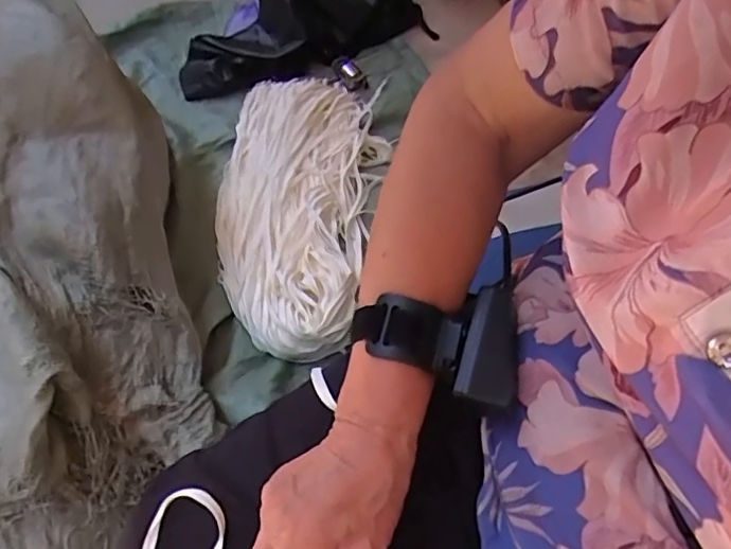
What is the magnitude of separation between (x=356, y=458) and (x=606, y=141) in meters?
0.201

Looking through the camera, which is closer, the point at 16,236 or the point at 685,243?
the point at 685,243

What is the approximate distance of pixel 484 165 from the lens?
0.333m

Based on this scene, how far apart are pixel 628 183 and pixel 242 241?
27.46 inches

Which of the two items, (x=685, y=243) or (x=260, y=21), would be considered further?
(x=260, y=21)

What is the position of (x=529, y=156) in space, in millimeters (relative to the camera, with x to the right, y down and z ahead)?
(98, -71, 352)

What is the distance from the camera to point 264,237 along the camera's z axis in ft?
2.870

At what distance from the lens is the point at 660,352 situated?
22.8 centimetres

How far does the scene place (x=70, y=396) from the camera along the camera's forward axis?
0.587m

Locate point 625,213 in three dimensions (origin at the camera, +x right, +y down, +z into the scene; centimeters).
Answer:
(11.0, -2.6, 25.0)

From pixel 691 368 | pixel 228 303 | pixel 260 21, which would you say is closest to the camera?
pixel 691 368

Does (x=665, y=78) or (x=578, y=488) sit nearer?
(x=665, y=78)

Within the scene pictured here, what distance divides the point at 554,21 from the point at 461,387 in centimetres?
18.8

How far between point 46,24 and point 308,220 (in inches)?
16.27

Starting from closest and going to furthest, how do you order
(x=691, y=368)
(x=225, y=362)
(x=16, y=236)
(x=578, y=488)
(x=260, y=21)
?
1. (x=691, y=368)
2. (x=578, y=488)
3. (x=16, y=236)
4. (x=225, y=362)
5. (x=260, y=21)

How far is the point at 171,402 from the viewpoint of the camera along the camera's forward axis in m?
0.686

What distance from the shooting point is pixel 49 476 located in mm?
588

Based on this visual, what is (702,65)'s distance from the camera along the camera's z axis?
0.220 metres

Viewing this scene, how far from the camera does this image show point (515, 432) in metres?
0.334

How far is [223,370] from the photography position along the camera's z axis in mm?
767

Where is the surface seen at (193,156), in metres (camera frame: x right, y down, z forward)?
(-0.301, -0.206, 1.028)

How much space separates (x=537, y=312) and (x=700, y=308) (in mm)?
141

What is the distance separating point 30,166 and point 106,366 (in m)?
0.258
